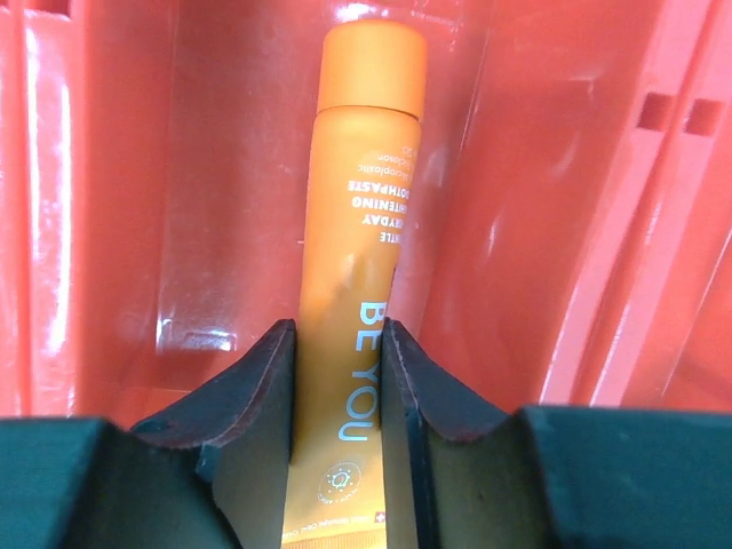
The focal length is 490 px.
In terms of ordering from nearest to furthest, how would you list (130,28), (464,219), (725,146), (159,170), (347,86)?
(130,28) → (347,86) → (159,170) → (464,219) → (725,146)

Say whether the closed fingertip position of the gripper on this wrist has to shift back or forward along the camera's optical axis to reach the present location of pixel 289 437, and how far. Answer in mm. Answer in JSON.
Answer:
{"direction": "back", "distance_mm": 30}

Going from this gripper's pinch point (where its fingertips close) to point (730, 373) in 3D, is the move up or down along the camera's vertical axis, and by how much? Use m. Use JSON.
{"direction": "down", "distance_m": 0.022}

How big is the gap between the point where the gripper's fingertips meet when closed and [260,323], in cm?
3.9

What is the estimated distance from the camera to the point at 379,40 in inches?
4.65

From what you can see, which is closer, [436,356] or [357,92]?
[357,92]

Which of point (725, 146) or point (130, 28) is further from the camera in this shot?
point (725, 146)

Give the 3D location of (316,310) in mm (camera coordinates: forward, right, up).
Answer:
(124, -13, -9)

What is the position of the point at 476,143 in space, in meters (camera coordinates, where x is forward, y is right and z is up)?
(0.163, 0.036, 0.043)

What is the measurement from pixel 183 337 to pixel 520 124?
0.433 ft

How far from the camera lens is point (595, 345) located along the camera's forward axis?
117mm

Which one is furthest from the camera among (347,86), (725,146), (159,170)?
(725,146)

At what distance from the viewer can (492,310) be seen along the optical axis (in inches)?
5.62

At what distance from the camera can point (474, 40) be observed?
16.1 cm

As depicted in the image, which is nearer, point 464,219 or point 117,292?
point 117,292

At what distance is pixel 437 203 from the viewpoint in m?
0.18

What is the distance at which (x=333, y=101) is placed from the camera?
122 mm

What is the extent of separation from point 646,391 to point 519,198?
0.14 metres

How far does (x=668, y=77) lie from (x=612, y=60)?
1.2cm

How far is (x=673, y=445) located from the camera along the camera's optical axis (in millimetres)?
34

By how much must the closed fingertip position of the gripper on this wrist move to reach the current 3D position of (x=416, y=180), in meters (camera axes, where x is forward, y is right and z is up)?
(0.024, 0.033, 0.050)

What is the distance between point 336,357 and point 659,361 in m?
0.17

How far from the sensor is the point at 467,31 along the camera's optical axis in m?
0.16

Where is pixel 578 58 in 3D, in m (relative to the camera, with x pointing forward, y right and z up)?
(0.117, 0.049, 0.050)

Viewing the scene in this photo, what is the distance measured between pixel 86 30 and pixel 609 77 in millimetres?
101

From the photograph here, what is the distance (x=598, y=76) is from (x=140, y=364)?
147 millimetres

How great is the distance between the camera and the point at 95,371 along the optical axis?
10.5 centimetres
